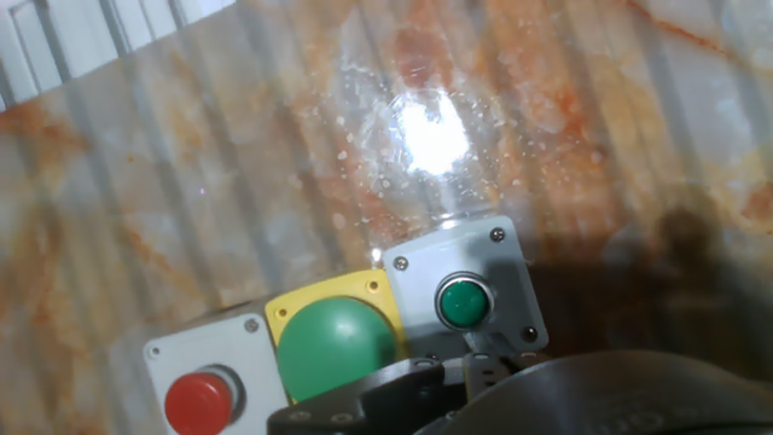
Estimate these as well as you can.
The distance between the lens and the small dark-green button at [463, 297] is 10.6 inches.
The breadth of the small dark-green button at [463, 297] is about 0.9 inches.
